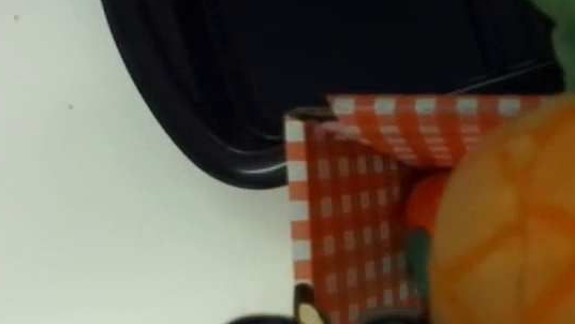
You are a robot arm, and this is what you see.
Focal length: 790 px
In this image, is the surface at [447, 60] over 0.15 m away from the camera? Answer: yes
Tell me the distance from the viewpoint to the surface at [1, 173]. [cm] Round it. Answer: 36 cm
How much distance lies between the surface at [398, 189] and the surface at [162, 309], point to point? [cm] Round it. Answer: 13 cm
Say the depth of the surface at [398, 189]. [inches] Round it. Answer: 10 in
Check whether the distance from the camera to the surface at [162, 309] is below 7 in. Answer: no
